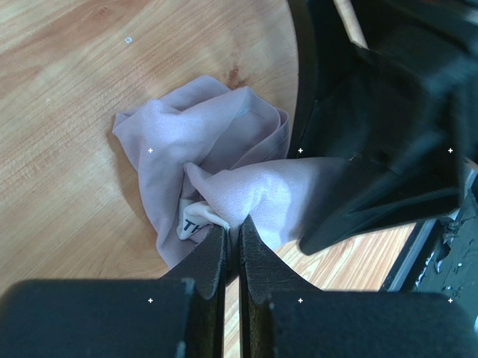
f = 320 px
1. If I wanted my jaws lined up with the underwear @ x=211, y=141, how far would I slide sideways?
Left by 1.2 cm.
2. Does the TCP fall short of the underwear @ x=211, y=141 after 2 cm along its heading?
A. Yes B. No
A. Yes
